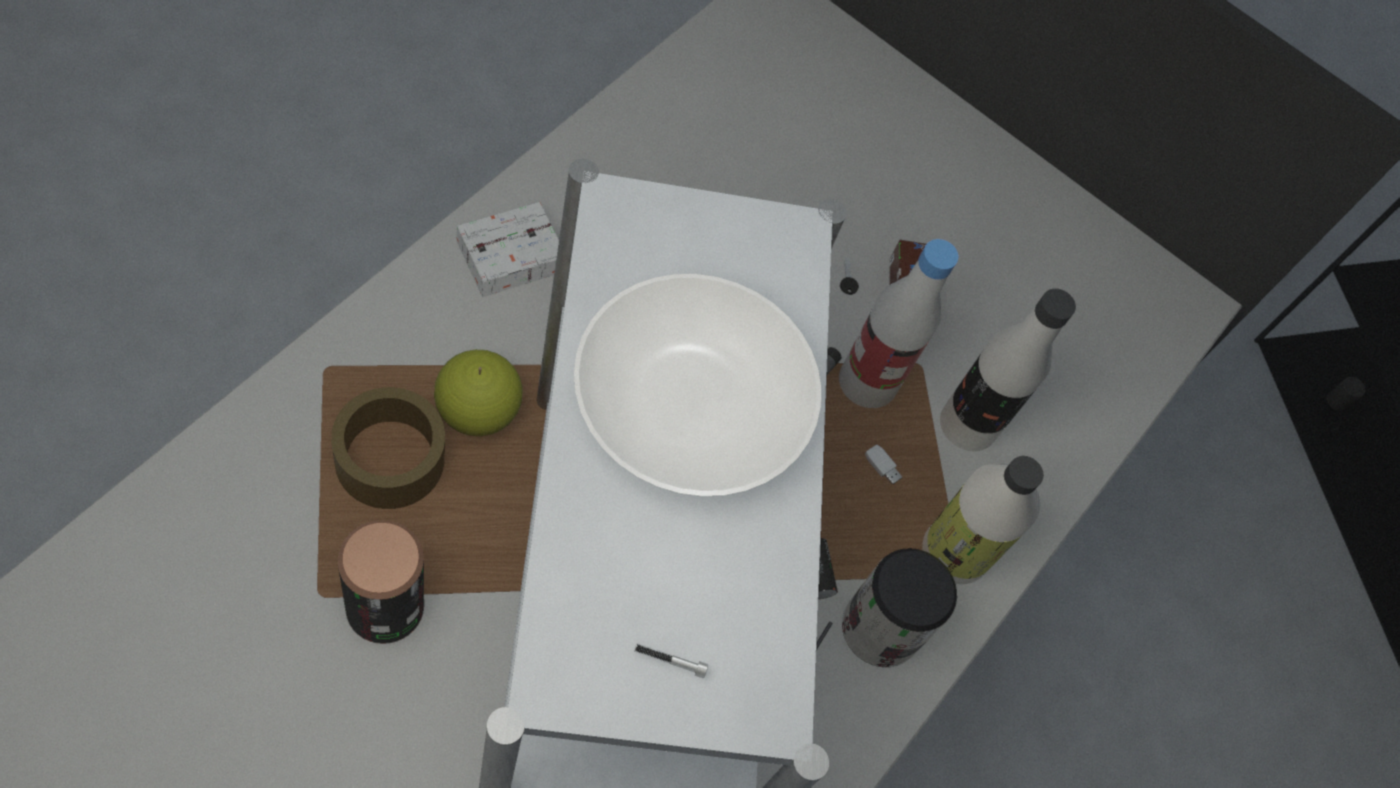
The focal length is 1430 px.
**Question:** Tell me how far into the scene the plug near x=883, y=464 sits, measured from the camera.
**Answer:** Approx. 1.36 m

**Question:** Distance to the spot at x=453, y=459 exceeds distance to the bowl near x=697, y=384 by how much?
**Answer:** Approx. 0.34 m

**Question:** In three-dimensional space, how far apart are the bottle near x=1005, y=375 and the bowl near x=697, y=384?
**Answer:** Approx. 0.42 m

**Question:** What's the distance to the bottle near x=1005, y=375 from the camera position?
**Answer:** Approx. 1.27 m

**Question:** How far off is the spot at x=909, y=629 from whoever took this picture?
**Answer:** Approx. 1.18 m

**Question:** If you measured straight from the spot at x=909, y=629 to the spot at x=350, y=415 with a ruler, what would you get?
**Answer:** Approx. 0.52 m

